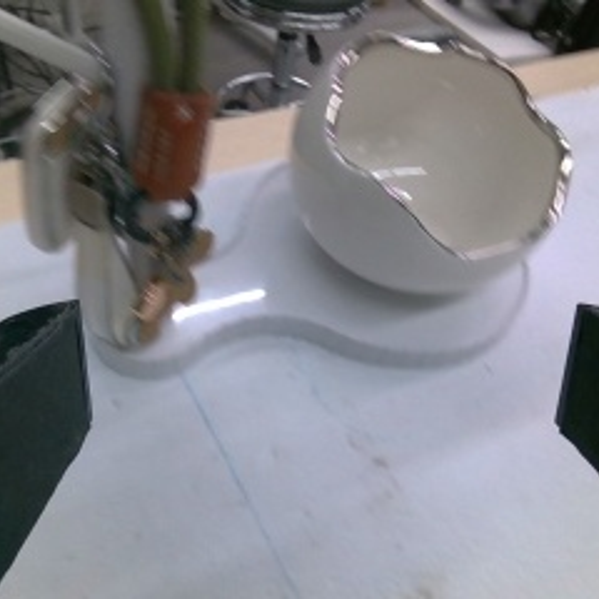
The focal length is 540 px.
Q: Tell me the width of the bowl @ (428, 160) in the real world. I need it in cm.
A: 12.7 centimeters
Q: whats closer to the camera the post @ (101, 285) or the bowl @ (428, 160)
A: the post
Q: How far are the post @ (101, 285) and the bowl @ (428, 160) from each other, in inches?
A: 7.9 inches
